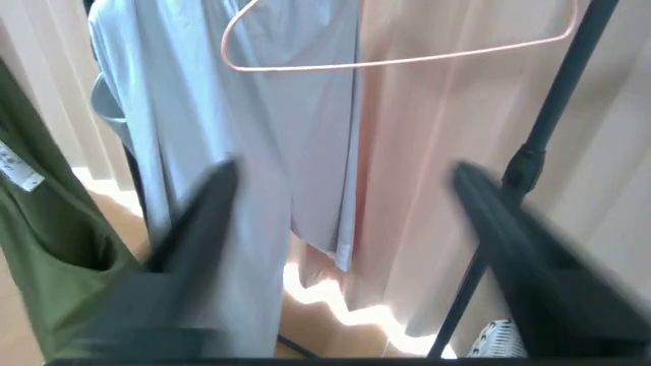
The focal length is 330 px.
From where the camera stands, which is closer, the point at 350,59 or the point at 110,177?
the point at 350,59

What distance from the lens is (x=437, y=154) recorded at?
68.6 centimetres

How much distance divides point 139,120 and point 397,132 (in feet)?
1.63

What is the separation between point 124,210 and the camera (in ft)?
4.43

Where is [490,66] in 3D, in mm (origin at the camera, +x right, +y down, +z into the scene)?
(281, -203, 562)

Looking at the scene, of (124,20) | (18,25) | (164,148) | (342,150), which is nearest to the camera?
(124,20)

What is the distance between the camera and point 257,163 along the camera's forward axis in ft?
1.54

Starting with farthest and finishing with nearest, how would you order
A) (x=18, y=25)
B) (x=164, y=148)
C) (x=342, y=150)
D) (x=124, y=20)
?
(x=18, y=25) → (x=342, y=150) → (x=164, y=148) → (x=124, y=20)

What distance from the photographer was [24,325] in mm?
937

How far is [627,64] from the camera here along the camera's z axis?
483mm

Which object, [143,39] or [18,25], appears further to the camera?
[18,25]

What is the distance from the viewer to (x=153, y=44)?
328 mm

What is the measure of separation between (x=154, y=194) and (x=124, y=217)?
1111 millimetres

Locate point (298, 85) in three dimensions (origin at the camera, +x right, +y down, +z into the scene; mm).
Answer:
(-38, -134, 445)

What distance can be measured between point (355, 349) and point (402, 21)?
2.764ft

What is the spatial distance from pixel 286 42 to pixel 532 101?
1.426ft

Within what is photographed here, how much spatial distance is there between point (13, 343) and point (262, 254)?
0.89 metres

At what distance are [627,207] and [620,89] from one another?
8.67 inches

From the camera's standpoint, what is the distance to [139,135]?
366mm

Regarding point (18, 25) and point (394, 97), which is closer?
point (394, 97)

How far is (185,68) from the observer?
0.36 metres

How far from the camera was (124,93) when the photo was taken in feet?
1.11

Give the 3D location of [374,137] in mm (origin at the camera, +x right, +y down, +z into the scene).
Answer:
(107, -104, 734)
